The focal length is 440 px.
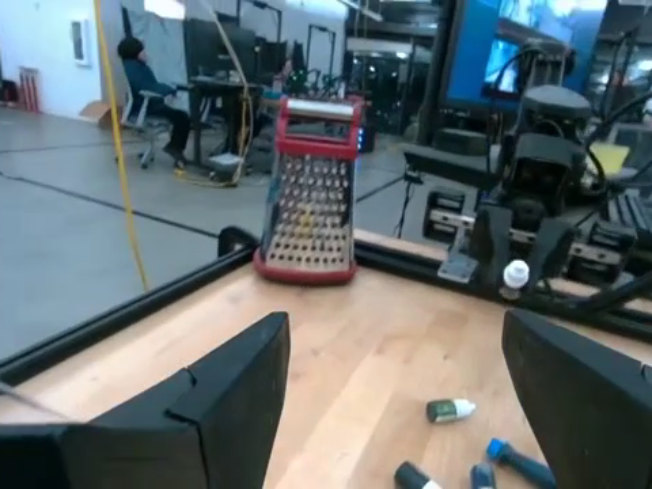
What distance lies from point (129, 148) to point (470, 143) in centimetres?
495.4

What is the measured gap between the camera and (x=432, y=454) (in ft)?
1.203

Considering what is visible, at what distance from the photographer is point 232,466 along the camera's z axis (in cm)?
7.1

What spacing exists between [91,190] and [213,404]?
13.990 ft

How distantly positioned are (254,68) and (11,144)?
2842mm

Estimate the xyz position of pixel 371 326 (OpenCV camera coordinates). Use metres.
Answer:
(0.059, 0.105, 0.560)

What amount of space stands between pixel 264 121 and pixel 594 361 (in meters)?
5.130

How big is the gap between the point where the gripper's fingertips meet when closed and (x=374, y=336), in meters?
0.439

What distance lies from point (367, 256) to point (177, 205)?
321.4 cm

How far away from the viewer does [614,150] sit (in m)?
1.106

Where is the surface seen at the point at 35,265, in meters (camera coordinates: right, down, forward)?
(-1.574, 0.115, 2.481)

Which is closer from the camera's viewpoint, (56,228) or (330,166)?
(330,166)

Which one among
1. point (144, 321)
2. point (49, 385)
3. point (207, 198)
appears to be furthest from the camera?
point (207, 198)

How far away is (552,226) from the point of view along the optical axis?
0.358m

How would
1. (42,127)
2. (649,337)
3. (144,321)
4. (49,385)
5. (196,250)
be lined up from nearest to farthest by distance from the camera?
(49,385)
(144,321)
(649,337)
(196,250)
(42,127)

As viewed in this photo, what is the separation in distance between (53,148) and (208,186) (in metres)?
2.156

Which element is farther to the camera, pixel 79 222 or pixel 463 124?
pixel 79 222

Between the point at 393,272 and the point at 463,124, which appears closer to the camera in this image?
the point at 393,272

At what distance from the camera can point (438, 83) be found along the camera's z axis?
1127mm

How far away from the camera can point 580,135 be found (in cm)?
40.2

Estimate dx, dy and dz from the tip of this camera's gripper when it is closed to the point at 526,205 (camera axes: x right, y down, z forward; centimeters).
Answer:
(16.4, -5.5, 27.9)

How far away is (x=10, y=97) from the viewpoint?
19.867 feet

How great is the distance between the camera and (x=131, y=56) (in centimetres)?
460.3

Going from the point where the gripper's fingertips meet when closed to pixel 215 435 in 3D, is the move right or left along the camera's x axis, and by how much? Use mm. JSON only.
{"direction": "left", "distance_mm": 33}

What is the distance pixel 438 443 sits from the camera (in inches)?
14.92

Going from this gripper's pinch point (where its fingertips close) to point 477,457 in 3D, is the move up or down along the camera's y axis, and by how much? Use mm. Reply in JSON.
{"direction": "down", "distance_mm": 163}

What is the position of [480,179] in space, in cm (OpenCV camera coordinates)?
(37.5, -15.7, 104.8)
